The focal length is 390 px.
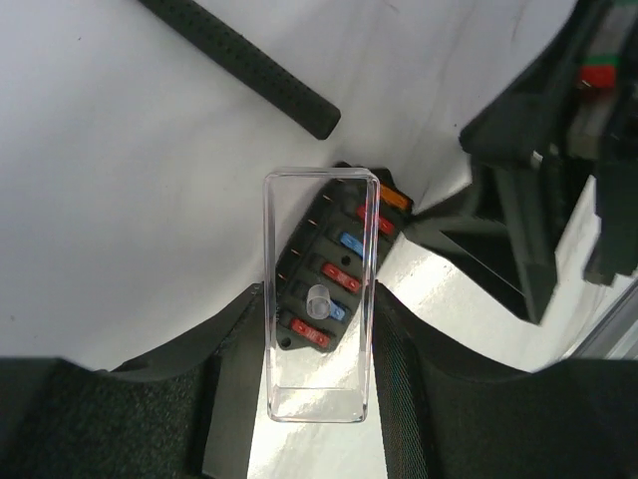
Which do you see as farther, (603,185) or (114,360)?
(114,360)

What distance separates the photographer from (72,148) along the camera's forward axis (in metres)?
0.189

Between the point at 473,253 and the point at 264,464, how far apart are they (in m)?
0.163

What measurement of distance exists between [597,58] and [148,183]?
0.615 ft

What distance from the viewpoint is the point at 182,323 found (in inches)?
8.09

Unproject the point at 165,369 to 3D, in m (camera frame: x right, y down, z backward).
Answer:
(-0.027, 0.023, -0.069)

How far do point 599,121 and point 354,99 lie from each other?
138 millimetres

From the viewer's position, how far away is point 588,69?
104mm

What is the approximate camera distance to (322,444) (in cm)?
22.6

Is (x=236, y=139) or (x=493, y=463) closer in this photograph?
(x=493, y=463)

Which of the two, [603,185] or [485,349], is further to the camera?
[485,349]

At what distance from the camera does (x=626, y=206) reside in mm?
121

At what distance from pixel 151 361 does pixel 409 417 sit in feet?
0.170

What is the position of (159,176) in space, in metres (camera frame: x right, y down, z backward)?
(-0.082, -0.033, -0.198)

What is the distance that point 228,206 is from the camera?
206 mm

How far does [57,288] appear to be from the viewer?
0.628ft

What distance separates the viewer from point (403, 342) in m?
0.088

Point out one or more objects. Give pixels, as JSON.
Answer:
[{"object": "clear cover", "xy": [321, 394]}]
